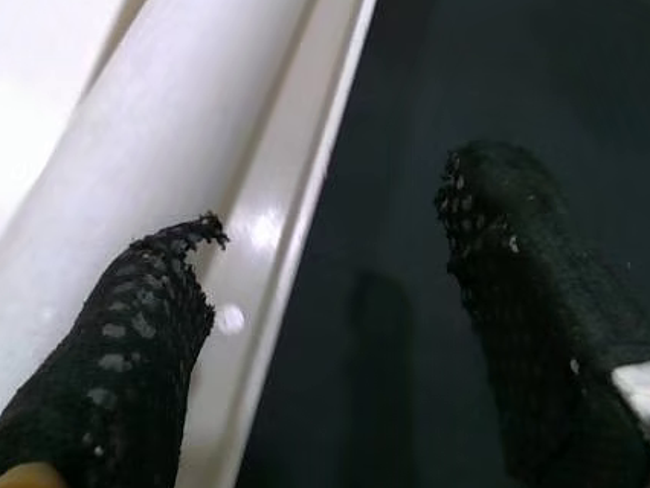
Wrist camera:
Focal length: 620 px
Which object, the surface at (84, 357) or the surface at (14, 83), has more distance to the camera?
surface at (14, 83)
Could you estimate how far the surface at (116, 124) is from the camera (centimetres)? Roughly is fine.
12
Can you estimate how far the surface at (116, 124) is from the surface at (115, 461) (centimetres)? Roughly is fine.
8
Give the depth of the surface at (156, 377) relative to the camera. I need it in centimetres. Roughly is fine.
7
